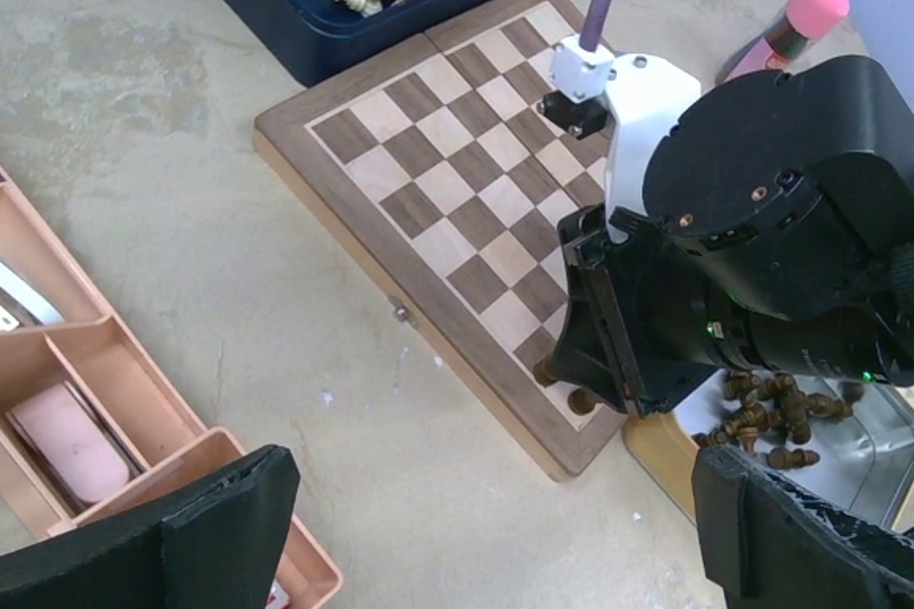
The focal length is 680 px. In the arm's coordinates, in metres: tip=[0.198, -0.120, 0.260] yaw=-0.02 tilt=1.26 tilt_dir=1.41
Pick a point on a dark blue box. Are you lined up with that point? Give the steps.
Dark blue box: pixel (320, 38)
Where the gripper would land if lowered vertically: (326, 561)
Error right in the picture ≈ -0.049 m
Error up in the picture ≈ 0.295 m
Picture right, in the arm's axes = (cos(yaw), sin(yaw)) = (cos(-0.02), sin(-0.02)) = (1.000, -0.020)
Picture up, in the arm's axes = (-sin(yaw), cos(yaw)) = (0.020, 1.000)
Move = error right × picture right + error up × picture up = -0.049 × (1.000, -0.020) + 0.295 × (0.020, 1.000) = (-0.043, 0.296) m
Target = tip + move = (0.198, -0.120) + (-0.043, 0.296) = (0.155, 0.176) m
Distance to move = √((-0.043)² + 0.296²) = 0.299 m
Lined up (within 0.02 m)? 0.299 ≥ 0.02, so no
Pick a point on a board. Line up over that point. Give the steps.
Board: pixel (413, 147)
Where the gripper would land if lowered vertically: (326, 561)
Error right in the picture ≈ 0.018 m
Error up in the picture ≈ 0.253 m
Picture right, in the arm's axes = (cos(yaw), sin(yaw)) = (cos(-0.02), sin(-0.02)) = (1.000, -0.020)
Picture up, in the arm's axes = (-sin(yaw), cos(yaw)) = (0.020, 1.000)
Move = error right × picture right + error up × picture up = 0.018 × (1.000, -0.020) + 0.253 × (0.020, 1.000) = (0.023, 0.253) m
Target = tip + move = (0.198, -0.120) + (0.023, 0.253) = (0.221, 0.133) m
Distance to move = √(0.023² + 0.253²) = 0.254 m
Lined up to begin with (within 0.02 m)? 0.254 ≥ 0.02, so no
